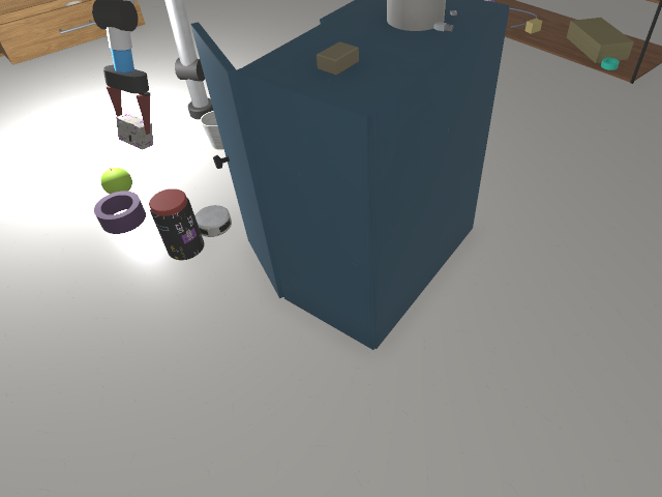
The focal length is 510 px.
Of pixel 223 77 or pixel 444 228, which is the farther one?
pixel 444 228

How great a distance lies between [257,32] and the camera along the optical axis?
209.9cm

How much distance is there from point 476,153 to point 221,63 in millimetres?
522

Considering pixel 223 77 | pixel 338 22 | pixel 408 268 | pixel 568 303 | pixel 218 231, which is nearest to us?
pixel 223 77

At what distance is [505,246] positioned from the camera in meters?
1.156

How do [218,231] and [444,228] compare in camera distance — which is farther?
[218,231]

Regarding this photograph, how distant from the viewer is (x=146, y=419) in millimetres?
928

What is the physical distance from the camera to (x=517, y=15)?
81.00 inches

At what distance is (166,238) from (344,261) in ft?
1.601

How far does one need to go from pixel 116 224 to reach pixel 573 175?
1.169 meters

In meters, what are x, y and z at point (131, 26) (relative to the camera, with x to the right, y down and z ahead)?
(-0.453, -0.507, 1.198)

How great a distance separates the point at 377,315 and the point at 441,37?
1.557ft

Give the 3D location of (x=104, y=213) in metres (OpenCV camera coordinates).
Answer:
(-0.559, -0.086, 1.307)

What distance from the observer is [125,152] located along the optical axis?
1538mm

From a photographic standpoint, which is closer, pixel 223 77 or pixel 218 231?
pixel 223 77

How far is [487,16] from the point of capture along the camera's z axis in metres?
0.824

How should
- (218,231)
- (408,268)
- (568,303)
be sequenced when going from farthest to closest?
(218,231), (568,303), (408,268)

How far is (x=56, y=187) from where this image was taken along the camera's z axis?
4.719 ft

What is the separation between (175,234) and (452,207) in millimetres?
600

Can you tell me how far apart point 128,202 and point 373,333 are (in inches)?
29.73

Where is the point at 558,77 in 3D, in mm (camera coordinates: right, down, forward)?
(773, -583, 1692)

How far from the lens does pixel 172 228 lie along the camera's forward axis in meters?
1.126

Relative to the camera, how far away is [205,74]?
3.019 ft
